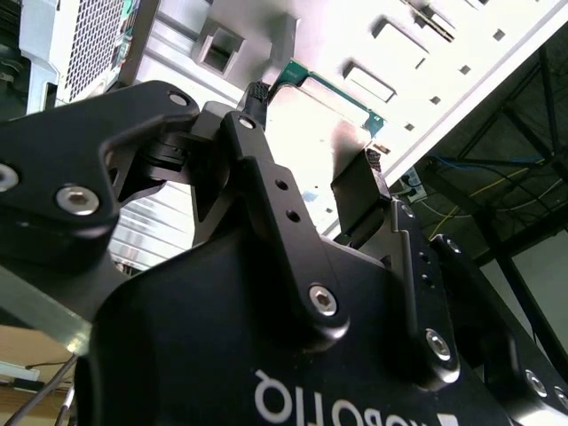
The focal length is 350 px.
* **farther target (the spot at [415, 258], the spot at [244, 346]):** spot at [415, 258]
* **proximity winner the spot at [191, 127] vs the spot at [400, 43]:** spot at [191, 127]
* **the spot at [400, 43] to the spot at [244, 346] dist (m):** 0.355
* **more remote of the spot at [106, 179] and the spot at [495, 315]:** spot at [495, 315]
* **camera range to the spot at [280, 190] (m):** 0.090
